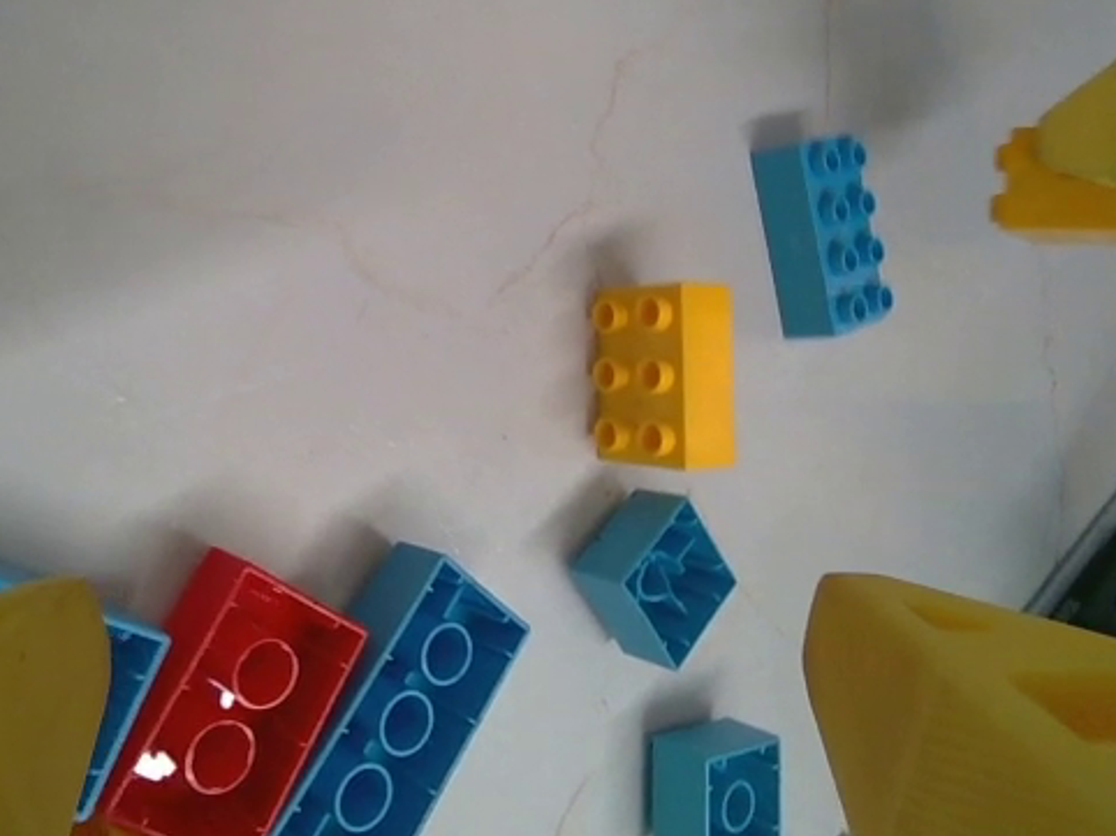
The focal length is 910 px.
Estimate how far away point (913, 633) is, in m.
0.075
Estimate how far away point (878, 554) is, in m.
0.325
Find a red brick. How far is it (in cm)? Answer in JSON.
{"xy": [241, 679], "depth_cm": 17.1}
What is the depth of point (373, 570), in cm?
21.1
